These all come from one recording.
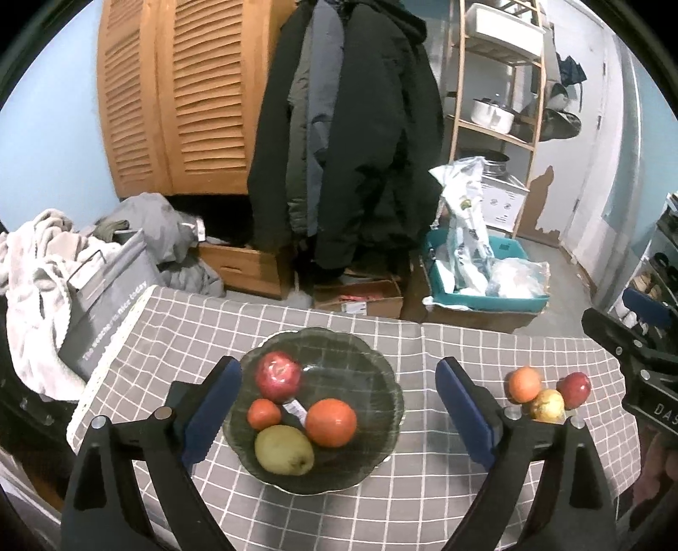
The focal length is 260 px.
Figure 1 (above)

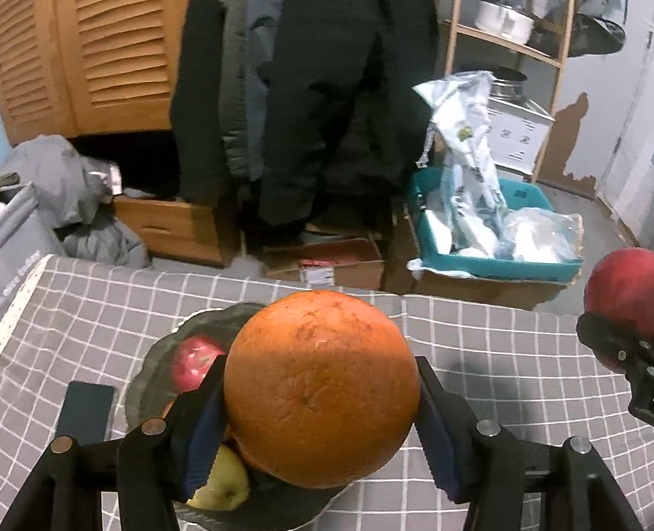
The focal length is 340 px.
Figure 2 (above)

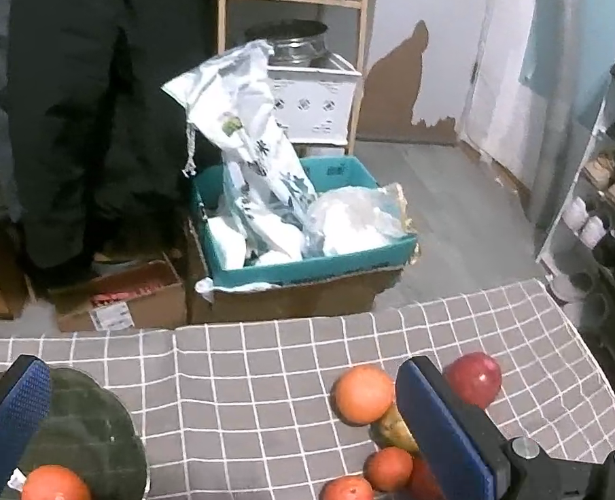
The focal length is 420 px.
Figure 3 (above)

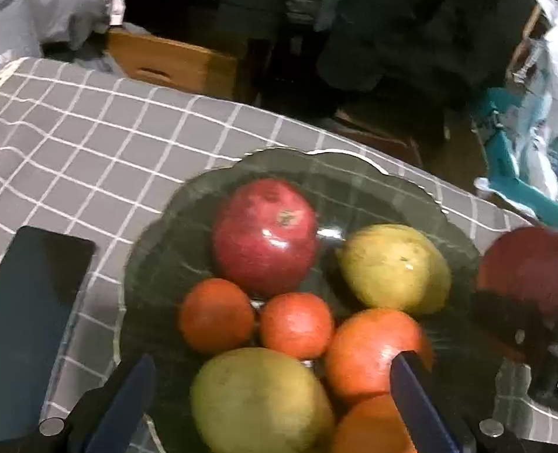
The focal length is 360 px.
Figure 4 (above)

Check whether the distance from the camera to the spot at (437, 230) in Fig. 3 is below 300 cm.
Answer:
Yep
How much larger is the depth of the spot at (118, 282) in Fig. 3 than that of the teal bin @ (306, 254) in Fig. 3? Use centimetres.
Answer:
Approximately 13.4 cm
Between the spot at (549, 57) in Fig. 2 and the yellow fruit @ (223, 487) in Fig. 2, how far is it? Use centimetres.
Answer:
Approximately 98.4 cm
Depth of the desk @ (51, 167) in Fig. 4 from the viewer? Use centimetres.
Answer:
Approximately 26.6 cm
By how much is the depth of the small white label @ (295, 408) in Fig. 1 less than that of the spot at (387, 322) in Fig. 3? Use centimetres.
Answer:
17.3 cm
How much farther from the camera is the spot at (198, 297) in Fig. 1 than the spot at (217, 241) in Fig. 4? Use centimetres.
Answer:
24.7 cm
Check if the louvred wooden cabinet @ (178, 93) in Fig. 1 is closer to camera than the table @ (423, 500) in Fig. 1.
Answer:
Nope
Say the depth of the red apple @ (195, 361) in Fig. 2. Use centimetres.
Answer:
Approximately 30.0 cm
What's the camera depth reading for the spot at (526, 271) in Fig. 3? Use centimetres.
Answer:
Approximately 131.8 cm
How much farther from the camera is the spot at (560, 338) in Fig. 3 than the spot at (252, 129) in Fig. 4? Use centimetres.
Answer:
23.5 cm
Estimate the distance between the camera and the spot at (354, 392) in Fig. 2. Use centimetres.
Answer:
Approximately 8.1 cm
